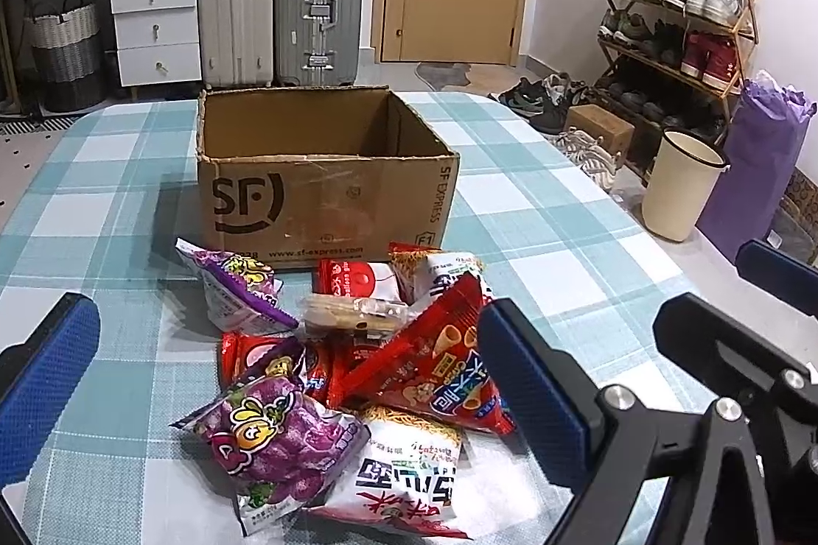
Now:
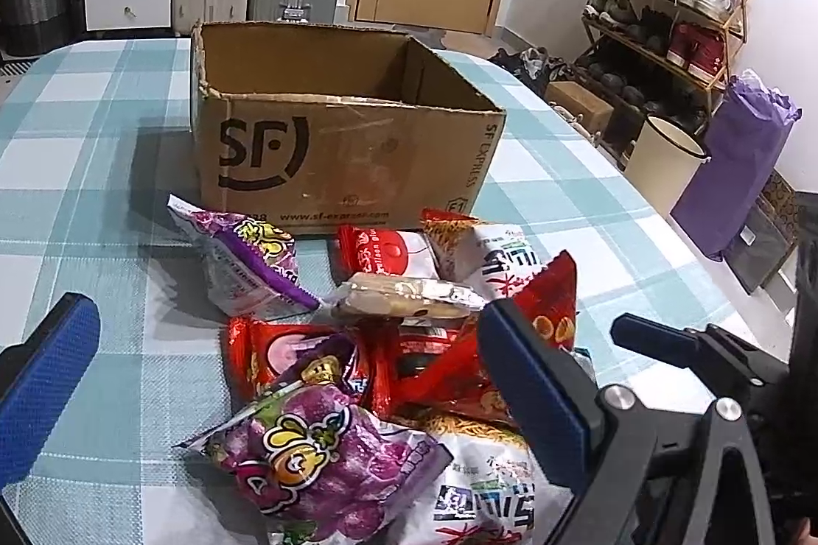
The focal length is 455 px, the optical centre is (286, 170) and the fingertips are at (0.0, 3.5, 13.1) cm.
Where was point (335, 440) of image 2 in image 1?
[282, 417]
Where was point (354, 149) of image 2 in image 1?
[324, 197]
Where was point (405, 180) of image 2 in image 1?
[374, 220]
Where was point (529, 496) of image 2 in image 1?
[448, 477]
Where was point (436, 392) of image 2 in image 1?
[366, 385]
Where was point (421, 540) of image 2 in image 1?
[345, 500]
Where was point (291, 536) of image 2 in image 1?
[254, 498]
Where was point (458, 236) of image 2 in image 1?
[416, 264]
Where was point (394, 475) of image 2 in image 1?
[328, 448]
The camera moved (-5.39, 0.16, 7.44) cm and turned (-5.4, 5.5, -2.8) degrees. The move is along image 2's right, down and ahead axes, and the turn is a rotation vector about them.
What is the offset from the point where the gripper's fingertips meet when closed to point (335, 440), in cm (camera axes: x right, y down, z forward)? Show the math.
Same point in image 1: (282, 417)
Lens distortion: too large to triangulate
Depth ≈ 17.4 cm
Right of the camera ≈ 2.2 cm
Down from the camera ≈ 11.9 cm
From the fingertips = (right, down, depth) - fingertips = (2.2, 11.9, 17.4) - (0.0, 3.5, 13.1) = (2.2, 8.4, 4.3) cm
Would the fingertips close on that exact spot? no
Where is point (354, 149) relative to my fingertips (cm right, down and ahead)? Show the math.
Same point in image 1: (324, 197)
Lens distortion: small
Corrected for the turn = (324, 197) rotated by (5.4, -5.5, 2.8) degrees = (280, 155)
Parallax in x = 280 - 354 = -74 px
Pixels from centre = 280 - 286 = -6 px
Depth = (focal length * move right - pixels from centre * move ahead) / parallax = (455 * (-5.39) - (-6) * 7.44) / (-74) = (-2452.45 - (-44.64)) / (-74) = -2407.81 / (-74) = 32.5 cm
Right of the camera = (x - centre x) * depth / focal length = (354 - 286) * 32.5 / 455 = 4.9 cm
Down from the camera = (y - centre y) * depth / focal length = (149 - 170) * 32.5 / 455 = -1.5 cm
From the fingertips = (right, down, depth) - fingertips = (4.9, -1.5, 32.5) - (0.0, 3.5, 13.1) = (4.9, -5.0, 19.4) cm
Would the fingertips close on that exact spot? no
